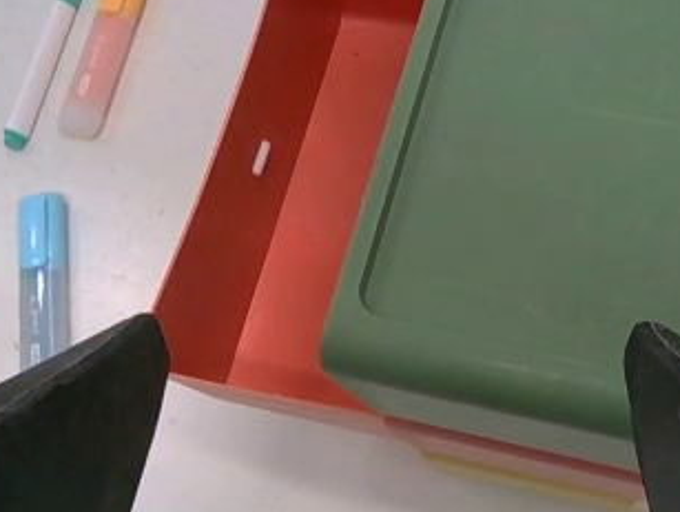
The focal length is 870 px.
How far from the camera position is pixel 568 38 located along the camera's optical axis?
8.13 inches

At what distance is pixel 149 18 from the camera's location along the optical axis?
20.32 inches

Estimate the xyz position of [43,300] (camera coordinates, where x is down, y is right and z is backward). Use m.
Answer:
(0.022, -0.148, -0.454)

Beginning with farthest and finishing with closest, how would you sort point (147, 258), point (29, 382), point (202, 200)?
point (147, 258) > point (202, 200) > point (29, 382)

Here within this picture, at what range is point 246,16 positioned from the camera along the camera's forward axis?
50.1 cm

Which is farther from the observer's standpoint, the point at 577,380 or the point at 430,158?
the point at 430,158

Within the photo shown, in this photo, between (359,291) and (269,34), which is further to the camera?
(269,34)

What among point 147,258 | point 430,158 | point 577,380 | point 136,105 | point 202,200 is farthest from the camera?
point 136,105

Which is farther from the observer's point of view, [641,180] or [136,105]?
[136,105]

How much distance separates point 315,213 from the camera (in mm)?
363

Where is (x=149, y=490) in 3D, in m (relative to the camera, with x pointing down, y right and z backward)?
(0.110, -0.089, -0.420)

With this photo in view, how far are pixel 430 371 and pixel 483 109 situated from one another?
64mm

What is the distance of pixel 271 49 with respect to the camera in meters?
0.35

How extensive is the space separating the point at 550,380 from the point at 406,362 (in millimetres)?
32

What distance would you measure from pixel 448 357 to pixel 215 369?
17.2 centimetres

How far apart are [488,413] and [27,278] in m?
0.33

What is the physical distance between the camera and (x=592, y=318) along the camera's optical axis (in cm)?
18.3

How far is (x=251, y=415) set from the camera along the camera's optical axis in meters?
0.42

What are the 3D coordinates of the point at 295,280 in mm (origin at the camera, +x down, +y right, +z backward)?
(10, -17, -356)

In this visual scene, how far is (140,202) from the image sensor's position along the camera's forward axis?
18.68 inches

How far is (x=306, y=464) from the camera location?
40.6cm

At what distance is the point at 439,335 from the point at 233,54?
341mm

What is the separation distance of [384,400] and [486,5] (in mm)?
101
